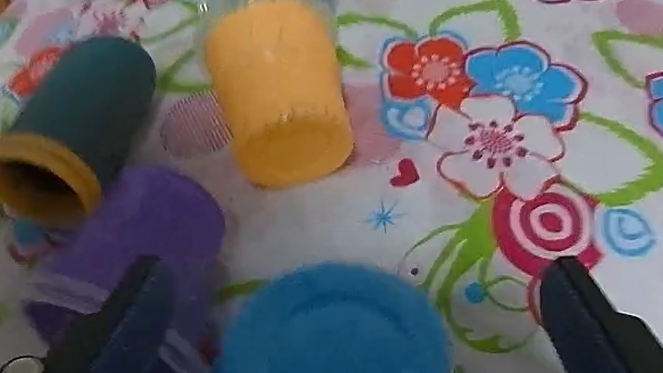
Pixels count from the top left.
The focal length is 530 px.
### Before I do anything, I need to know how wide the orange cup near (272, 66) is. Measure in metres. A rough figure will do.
0.06

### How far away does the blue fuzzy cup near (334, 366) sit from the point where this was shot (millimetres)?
108

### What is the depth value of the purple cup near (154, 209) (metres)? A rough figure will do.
0.18

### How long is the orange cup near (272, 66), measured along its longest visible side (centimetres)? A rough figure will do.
9

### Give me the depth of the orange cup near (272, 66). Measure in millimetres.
230

